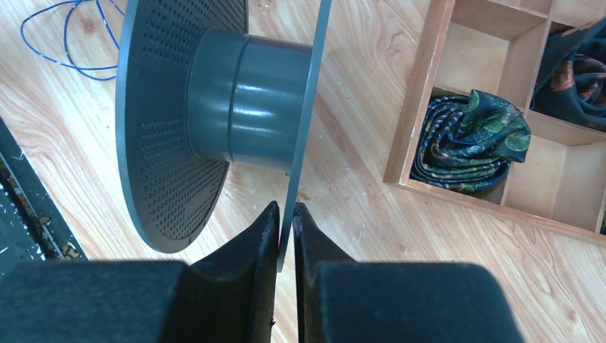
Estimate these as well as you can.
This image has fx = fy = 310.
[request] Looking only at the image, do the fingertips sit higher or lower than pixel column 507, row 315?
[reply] In the image, the fingertips appear higher than pixel column 507, row 315.
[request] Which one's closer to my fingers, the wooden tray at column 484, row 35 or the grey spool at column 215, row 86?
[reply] Pretty sure it's the grey spool.
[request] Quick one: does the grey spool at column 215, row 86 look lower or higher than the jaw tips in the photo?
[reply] The grey spool at column 215, row 86 is higher in the photo.
